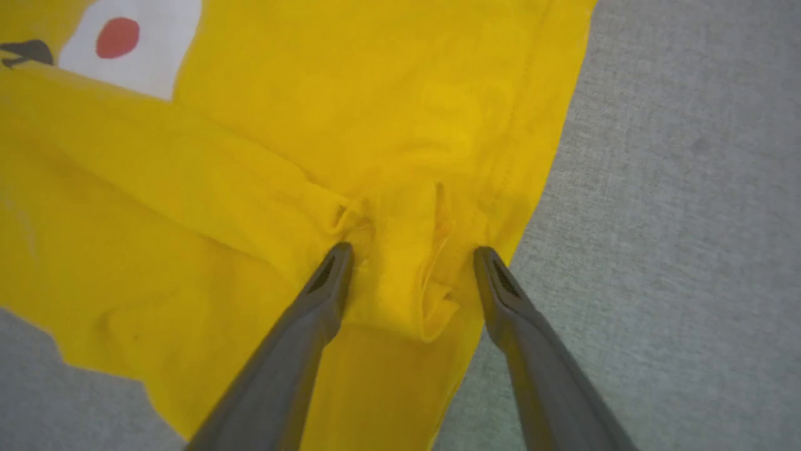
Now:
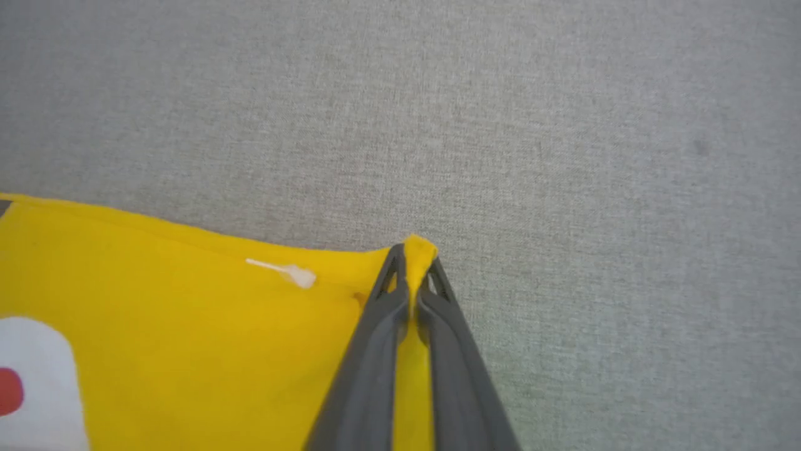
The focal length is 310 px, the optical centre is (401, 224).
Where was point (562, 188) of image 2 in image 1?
[728, 77]
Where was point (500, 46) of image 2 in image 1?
out of view
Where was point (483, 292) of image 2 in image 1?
[623, 167]
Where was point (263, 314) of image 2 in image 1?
[372, 144]
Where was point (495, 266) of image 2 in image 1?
[642, 143]
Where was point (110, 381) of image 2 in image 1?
[195, 187]
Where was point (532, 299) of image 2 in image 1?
[678, 185]
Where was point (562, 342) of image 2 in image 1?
[704, 237]
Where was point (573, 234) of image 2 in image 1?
[734, 128]
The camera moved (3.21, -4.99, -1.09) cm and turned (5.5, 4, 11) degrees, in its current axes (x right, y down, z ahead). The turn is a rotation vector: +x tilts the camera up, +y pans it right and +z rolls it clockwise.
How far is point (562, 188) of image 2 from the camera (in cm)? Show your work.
Match in image 1: (728, 77)
Lens distortion: too large to triangulate
Depth by eye ≈ 13.5 cm
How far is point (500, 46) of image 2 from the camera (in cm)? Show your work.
Match in image 1: out of view, so can't triangulate
Depth by eye ≈ 15.8 cm
